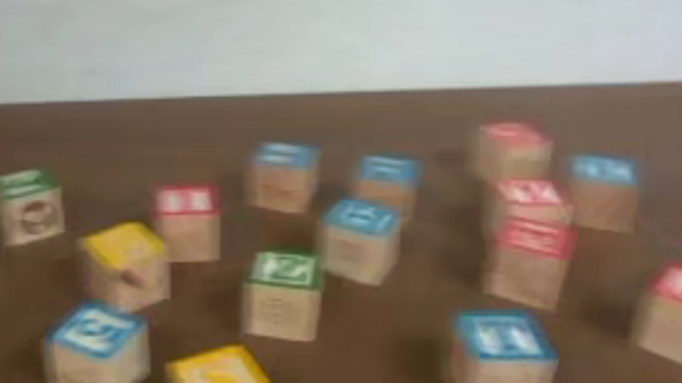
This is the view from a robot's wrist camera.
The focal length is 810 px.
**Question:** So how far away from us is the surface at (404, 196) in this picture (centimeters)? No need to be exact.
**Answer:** Approximately 46 centimeters

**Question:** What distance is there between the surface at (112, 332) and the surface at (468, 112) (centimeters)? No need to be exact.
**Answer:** Approximately 37 centimeters

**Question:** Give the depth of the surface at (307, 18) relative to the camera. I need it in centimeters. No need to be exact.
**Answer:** Approximately 61 centimeters

